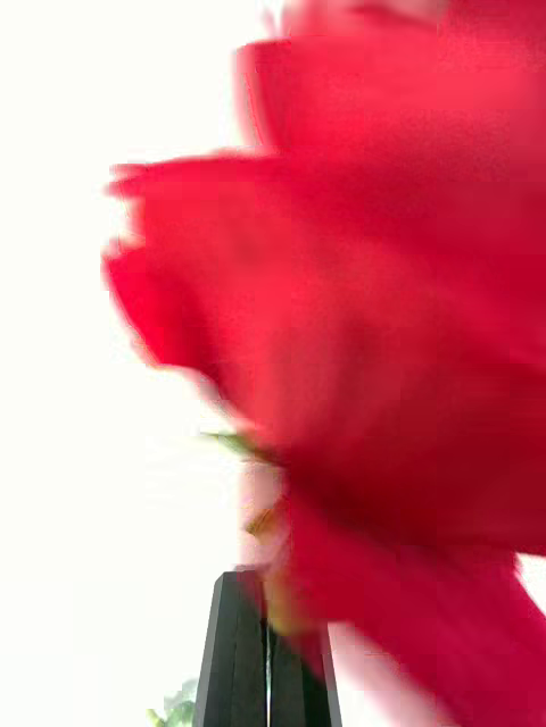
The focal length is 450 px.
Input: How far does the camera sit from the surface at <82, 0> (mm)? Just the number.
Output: 91
